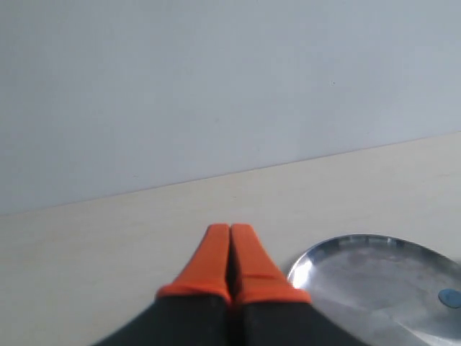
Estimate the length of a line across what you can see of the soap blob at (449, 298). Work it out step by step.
Physical size ≈ 2.5 cm
Edges: (449, 288), (449, 307)
Apparent size = 307 - 288 = 19 px
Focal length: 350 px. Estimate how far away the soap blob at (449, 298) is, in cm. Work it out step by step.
Depth = focal length × physical size / apparent size = 350 × 2.5 / 19 = 46.1 cm
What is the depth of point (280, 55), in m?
0.63
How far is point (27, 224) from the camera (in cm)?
63.3
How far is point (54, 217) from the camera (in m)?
0.64
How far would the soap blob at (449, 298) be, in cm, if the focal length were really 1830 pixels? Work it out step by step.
Depth = focal length × physical size / apparent size = 1830 × 2.5 / 19 = 240.8 cm
